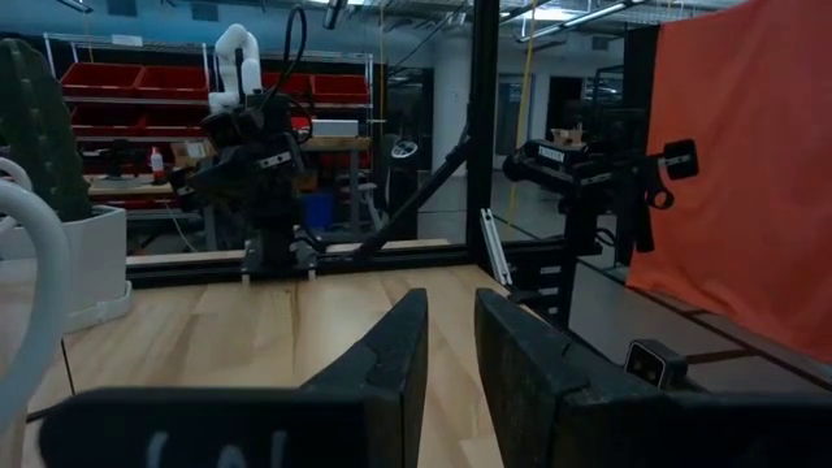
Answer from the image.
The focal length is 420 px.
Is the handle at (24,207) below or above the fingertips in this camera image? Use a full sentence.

The handle at (24,207) appears above the fingertips in the camera image.

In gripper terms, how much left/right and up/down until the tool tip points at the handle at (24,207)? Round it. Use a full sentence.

Depth aside, aligning with the handle at (24,207) needs a move of 0.11 m to the left and 0.03 m up.

